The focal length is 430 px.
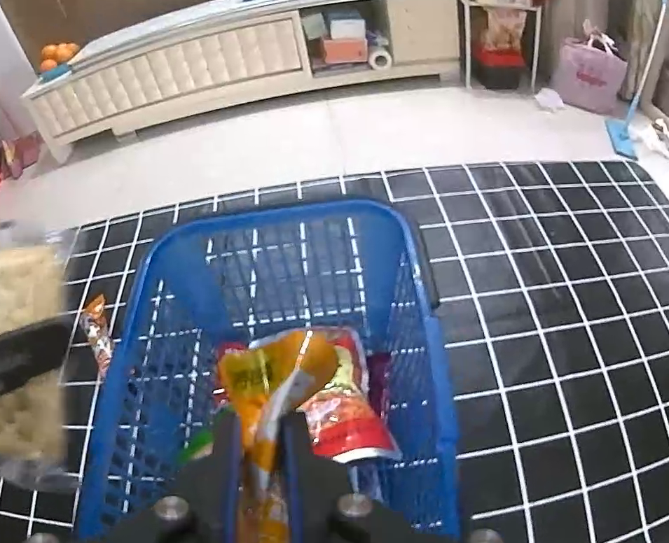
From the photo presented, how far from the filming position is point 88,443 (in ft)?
1.022

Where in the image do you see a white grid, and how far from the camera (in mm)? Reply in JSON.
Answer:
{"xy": [573, 328], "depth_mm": 343}

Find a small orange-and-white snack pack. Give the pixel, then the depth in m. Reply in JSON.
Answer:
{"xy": [97, 332], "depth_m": 0.359}

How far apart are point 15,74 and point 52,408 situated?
2216mm

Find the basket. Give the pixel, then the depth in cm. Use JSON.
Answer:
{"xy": [279, 220], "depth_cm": 27.8}

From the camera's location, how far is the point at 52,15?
1.368m

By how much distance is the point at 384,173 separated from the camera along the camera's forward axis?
0.505 m

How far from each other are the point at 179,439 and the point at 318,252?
16.3cm

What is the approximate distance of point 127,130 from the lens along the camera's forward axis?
1.535 m

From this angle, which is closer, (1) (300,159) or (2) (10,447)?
(2) (10,447)

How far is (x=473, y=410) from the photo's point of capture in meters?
0.307

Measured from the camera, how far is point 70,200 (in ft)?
4.482

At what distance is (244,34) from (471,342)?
1411 millimetres

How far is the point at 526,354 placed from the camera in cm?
33.3

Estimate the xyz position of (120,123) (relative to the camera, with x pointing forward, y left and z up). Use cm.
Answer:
(150.8, 83.2, 62.3)

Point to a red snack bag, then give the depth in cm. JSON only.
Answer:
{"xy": [343, 419], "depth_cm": 24.8}

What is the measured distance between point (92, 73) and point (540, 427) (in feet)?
5.654

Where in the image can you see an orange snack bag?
(265, 398)

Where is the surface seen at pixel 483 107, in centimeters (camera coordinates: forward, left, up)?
(142.9, -56.1, 60.1)

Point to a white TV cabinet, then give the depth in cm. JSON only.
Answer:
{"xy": [230, 55], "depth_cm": 139.8}

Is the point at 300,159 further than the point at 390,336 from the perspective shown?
Yes

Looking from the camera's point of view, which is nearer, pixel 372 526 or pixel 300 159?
pixel 372 526

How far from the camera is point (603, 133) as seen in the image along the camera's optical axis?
130.7 cm
